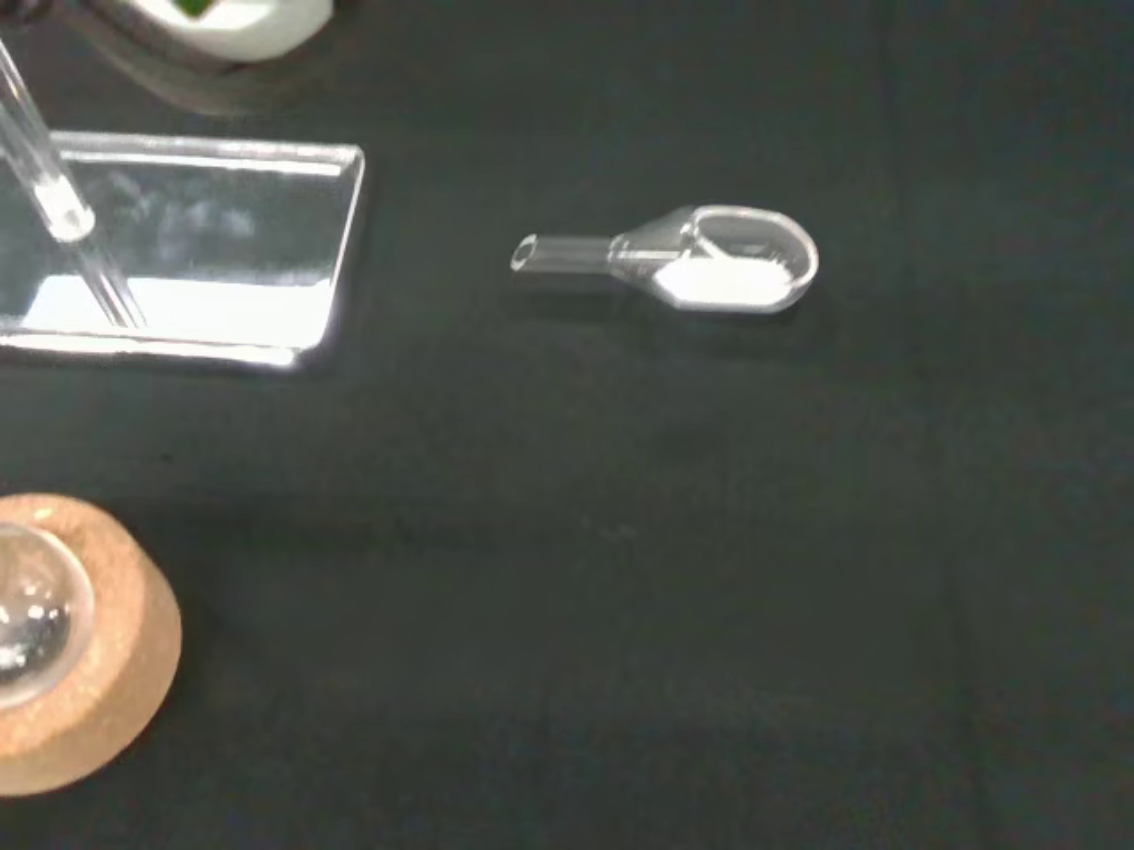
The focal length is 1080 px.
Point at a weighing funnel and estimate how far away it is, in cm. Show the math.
Location: (691, 266)
Opposite edges: (517, 246), (818, 264)
Apparent size = sqrt((818 - 517)**2 + (264 - 246)**2) = 302 px
True size ~ 10.8 cm
Distance = focal length * true size / apparent size = 1080 * 10.8 / 302 = 38.6 cm
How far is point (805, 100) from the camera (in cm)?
44.5
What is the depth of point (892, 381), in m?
0.371
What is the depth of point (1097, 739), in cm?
30.5
